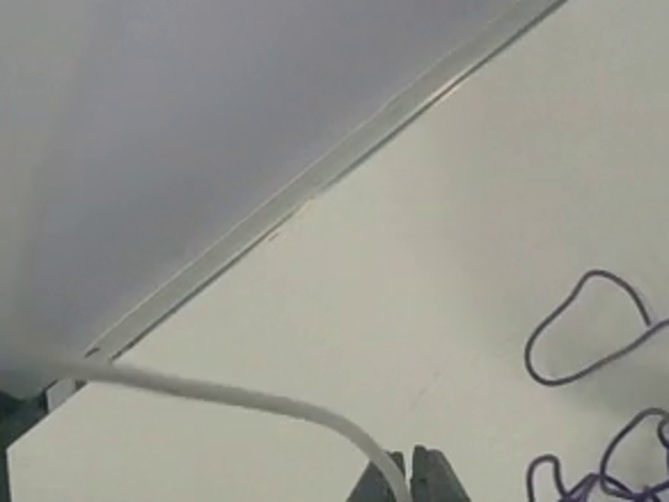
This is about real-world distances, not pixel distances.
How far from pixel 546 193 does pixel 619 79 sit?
50 millimetres

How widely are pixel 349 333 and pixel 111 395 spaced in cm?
14.0

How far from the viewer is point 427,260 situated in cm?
34.5

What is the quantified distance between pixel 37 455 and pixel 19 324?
3.66 inches

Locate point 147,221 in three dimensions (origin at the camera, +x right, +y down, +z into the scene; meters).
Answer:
(-0.096, -0.014, 0.480)

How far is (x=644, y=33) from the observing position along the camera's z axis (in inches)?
13.00

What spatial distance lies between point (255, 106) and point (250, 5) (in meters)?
0.052

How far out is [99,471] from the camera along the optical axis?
40.8 cm

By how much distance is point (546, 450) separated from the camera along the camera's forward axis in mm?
276

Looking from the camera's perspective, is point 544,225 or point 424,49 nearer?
point 544,225

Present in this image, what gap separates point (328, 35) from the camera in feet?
1.422

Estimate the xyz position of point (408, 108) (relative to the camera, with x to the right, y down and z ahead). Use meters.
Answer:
(0.035, -0.064, 0.416)

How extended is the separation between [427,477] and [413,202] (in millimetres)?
243

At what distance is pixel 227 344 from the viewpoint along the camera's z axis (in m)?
0.393

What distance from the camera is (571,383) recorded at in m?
0.282

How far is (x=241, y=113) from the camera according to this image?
450 mm

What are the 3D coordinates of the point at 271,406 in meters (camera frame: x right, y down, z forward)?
(-0.025, 0.063, 0.359)

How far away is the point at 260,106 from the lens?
45.0 cm

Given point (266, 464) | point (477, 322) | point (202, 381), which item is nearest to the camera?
point (477, 322)

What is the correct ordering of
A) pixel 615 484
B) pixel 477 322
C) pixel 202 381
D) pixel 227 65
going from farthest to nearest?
pixel 227 65
pixel 202 381
pixel 477 322
pixel 615 484

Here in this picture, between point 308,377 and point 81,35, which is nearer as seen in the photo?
point 308,377

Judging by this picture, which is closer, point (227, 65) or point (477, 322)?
point (477, 322)
